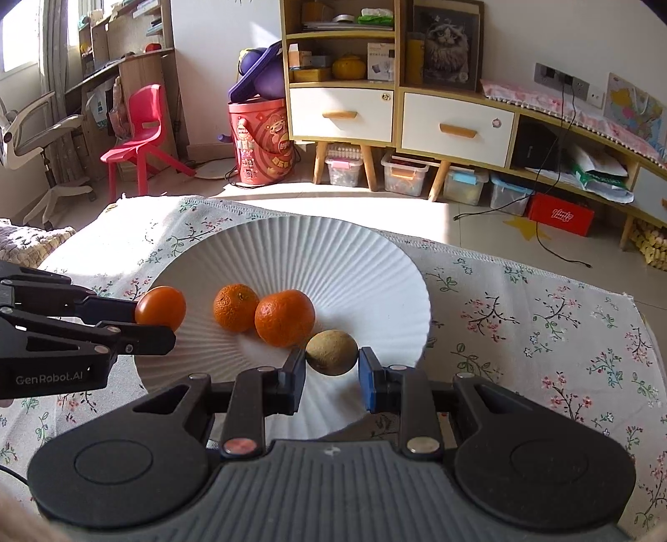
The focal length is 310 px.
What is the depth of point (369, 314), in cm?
21.7
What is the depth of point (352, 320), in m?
0.222
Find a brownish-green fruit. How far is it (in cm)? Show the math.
Location: (332, 352)
Edge pixels: (332, 329), (332, 376)
Size in pixels = 376 - 329 = 47 px
True size ~ 2.2 cm
Depth = focal length * true size / size in pixels = 310 * 2.2 / 47 = 14.5 cm
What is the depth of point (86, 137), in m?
1.313
